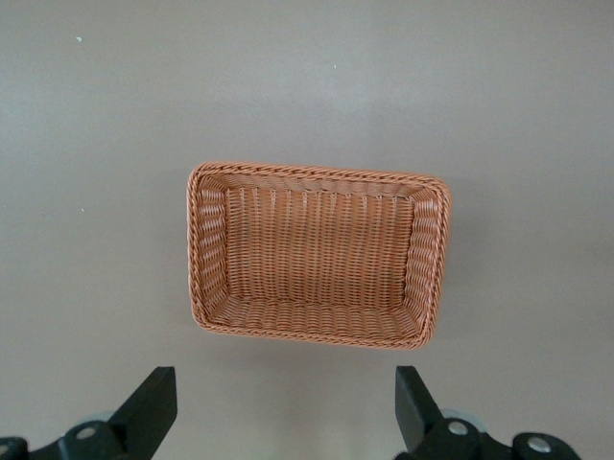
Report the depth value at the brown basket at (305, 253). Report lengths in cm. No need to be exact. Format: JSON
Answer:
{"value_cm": 56}
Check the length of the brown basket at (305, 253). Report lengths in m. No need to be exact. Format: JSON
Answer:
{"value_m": 0.34}
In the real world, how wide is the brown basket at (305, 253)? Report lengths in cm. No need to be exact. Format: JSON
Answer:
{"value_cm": 24}
